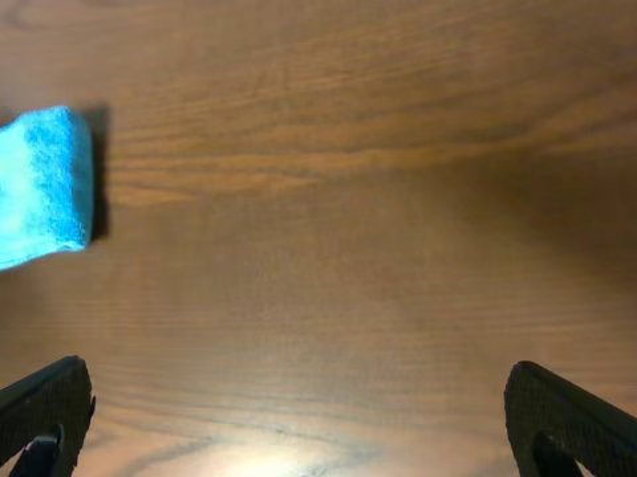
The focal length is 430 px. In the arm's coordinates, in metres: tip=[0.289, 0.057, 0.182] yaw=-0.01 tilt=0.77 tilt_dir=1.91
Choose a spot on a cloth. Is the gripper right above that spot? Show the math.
Cloth: pixel (7, 210)
Spot straight below the gripper: (388, 375)
Gap right in the picture ~ -0.292 m
Gap up in the picture ~ 0.123 m
Picture right, in the arm's axes = (cos(yaw), sin(yaw)) = (cos(-0.01), sin(-0.01)) = (1.000, -0.010)
Picture up, in the arm's axes = (-sin(yaw), cos(yaw)) = (0.010, 1.000)
Move = gap right * picture right + gap up * picture up = -0.292 * (1.000, -0.010) + 0.123 * (0.010, 1.000) = (-0.291, 0.126) m
Target = tip + move = (0.289, 0.057) + (-0.291, 0.126) = (-0.002, 0.183) m
Distance to move = sqrt((-0.291)**2 + 0.126**2) = 0.317 m
Lined up (within 0.02 m)? 0.317 >= 0.02, so no
